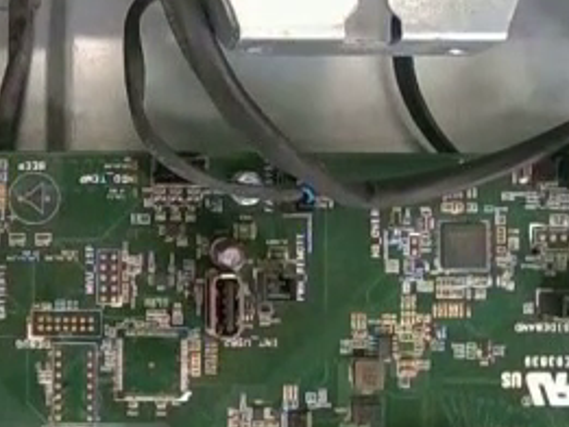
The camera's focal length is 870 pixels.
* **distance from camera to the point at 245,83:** 22.3 cm.
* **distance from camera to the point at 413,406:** 21.4 cm.
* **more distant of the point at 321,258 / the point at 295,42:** The point at 321,258.
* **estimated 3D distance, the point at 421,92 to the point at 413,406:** 7.8 cm.
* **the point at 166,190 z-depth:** 20.5 cm.
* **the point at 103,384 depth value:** 20.1 cm.
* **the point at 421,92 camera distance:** 22.9 cm.
